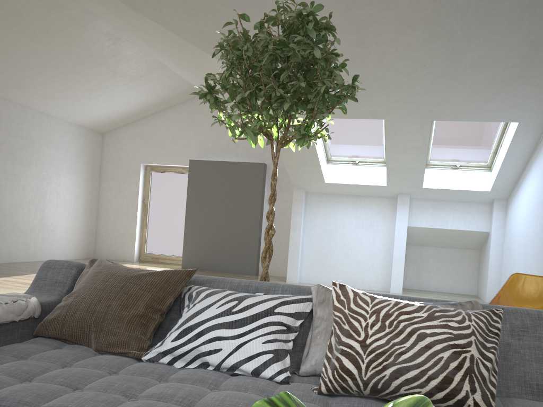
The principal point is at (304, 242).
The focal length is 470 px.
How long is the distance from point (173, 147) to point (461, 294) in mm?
6585

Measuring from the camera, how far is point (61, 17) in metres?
6.31

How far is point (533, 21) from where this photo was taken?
4453 millimetres

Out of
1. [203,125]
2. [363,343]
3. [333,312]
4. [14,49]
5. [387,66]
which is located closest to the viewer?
[363,343]

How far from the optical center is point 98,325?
1739mm

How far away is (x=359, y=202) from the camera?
8.39 meters

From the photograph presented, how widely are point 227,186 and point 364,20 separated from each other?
533 centimetres

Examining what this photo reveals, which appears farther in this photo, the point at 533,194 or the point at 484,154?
the point at 484,154

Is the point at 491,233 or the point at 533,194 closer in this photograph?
the point at 533,194

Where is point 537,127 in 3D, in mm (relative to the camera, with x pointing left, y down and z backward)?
(-2920, -1441, -5890)

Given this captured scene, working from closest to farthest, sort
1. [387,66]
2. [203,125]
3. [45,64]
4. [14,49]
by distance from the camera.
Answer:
[387,66], [14,49], [45,64], [203,125]

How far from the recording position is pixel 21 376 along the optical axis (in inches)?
55.8

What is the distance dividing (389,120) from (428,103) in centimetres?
59

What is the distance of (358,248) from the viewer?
8396 millimetres

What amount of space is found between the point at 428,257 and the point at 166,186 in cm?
575

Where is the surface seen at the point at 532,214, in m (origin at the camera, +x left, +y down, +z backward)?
(-3.01, -0.37, -6.21)

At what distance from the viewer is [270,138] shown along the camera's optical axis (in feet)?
7.76

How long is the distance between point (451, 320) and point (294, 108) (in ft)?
4.24

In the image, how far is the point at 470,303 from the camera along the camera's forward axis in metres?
1.68

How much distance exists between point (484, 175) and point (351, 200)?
2250 mm

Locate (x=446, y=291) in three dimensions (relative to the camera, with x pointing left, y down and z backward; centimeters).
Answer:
(-268, 93, -889)

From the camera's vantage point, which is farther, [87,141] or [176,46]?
[87,141]

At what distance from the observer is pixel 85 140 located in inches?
389
